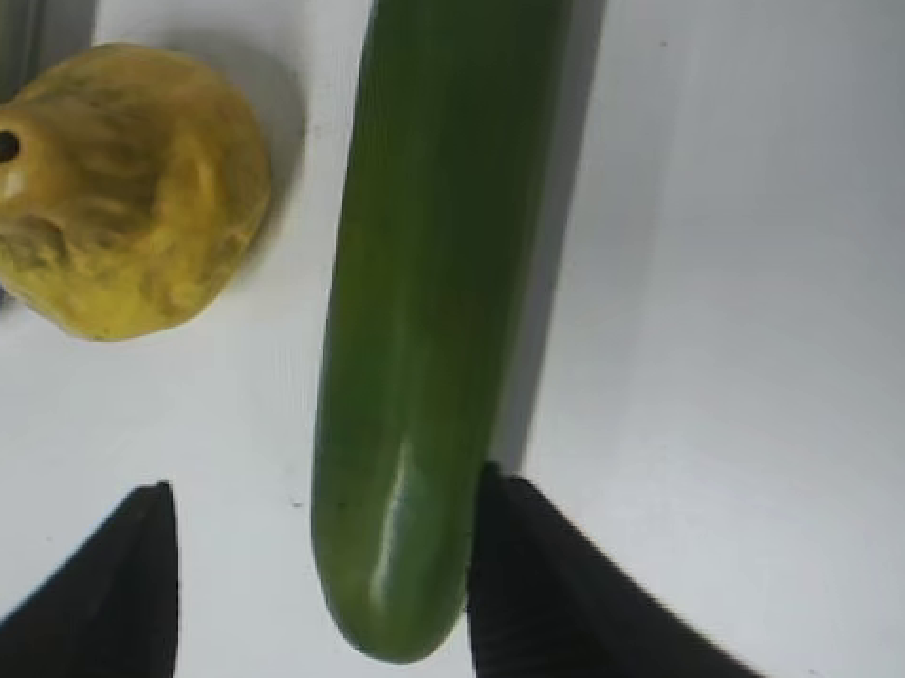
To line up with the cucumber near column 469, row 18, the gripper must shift right.
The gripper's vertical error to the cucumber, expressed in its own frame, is 0.056 metres up.
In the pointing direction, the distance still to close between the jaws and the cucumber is 0.090 metres.
